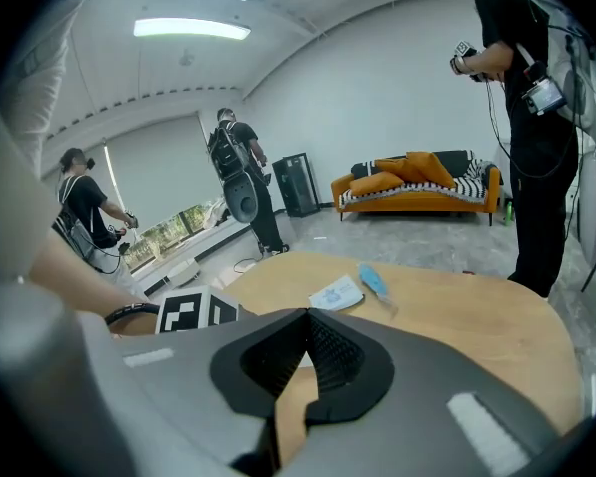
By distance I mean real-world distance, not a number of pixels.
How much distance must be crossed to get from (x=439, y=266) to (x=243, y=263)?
2.033m

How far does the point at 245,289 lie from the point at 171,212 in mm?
2541

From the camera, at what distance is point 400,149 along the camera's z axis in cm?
144.7

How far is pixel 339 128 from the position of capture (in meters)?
1.811

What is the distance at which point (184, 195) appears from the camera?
224.1cm

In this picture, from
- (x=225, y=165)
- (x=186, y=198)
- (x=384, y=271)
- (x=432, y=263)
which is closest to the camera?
(x=384, y=271)

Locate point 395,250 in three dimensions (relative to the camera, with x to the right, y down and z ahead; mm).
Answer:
(869, 110, 1195)

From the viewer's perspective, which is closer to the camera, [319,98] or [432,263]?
[432,263]

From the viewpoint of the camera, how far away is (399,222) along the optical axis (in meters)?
1.640

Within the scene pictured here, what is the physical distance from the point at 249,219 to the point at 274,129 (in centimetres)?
225.4

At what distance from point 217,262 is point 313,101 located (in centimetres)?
288.1

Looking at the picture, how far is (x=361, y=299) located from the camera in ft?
1.181

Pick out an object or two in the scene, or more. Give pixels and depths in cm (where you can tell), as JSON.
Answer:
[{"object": "window", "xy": [169, 235]}, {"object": "orange sofa", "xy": [416, 181]}, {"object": "table", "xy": [466, 321]}, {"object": "blue mask", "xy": [374, 279], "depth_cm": 37.7}, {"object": "flat printed packet", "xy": [336, 294], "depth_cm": 38.5}]

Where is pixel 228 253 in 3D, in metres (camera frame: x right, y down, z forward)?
(-1.170, 0.252, 2.436)

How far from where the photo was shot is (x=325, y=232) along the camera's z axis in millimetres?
2081

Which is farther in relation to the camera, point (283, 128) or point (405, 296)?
point (283, 128)

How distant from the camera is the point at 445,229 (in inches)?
45.73

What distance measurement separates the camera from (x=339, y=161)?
2.066 meters
